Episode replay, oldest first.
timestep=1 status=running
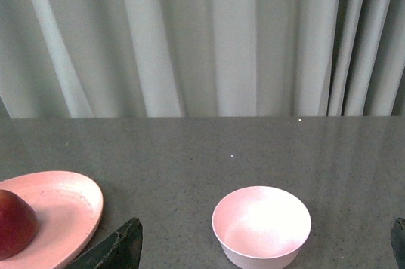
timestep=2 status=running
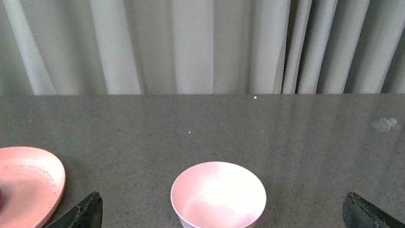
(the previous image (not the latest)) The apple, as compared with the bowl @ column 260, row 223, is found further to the left in the image.
